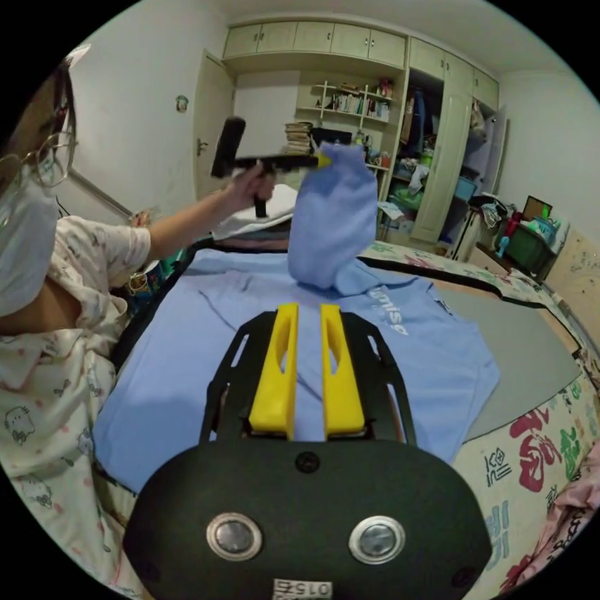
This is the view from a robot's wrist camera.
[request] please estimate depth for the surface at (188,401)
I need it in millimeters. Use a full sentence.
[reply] In this image, the depth of the surface at (188,401) is roughly 335 millimeters.
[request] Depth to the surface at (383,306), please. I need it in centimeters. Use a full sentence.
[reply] The camera sees the surface at (383,306) at a depth of 62.8 centimeters.
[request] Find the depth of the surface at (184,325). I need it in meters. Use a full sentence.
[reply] From where the picture was taken, the surface at (184,325) is about 0.504 meters away.
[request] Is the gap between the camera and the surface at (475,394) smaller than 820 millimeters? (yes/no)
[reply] Yes
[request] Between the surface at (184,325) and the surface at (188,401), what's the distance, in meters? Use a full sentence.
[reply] In the real scene, the surface at (184,325) and the surface at (188,401) are separated by 0.236 meters, point to point.
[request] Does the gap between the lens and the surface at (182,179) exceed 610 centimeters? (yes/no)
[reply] No
